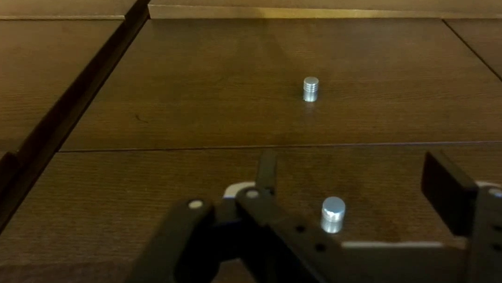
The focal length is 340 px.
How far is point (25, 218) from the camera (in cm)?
19.1
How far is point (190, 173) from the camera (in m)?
0.218
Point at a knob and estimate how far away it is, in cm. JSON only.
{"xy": [311, 88], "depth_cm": 27.5}
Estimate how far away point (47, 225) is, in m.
0.187
